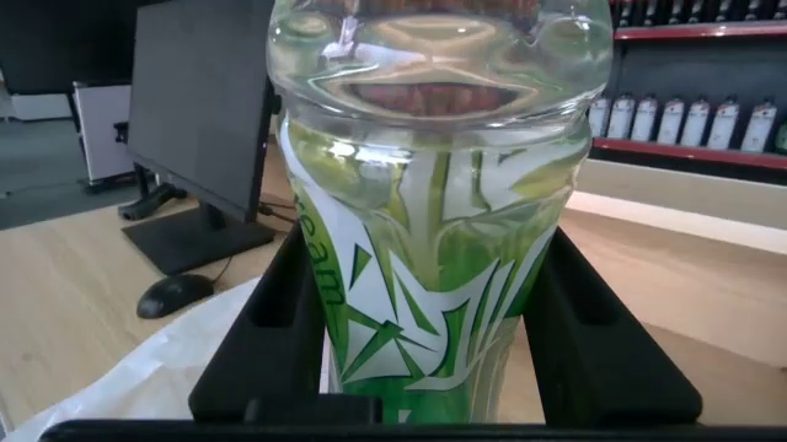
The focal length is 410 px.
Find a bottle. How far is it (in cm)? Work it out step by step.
Position in the image: (764, 114)
Endpoints: (750, 152), (769, 100)
Size in the image = √((769 - 750)² + (152 - 100)²) = 55 px
Actual size ≈ 18.5 cm
Depth = focal length · actual size / size in the image = 410 · 18.5 / 55 = 137.9 cm
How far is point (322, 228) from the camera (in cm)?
7.8
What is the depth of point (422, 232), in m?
0.071
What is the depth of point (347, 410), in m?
0.063
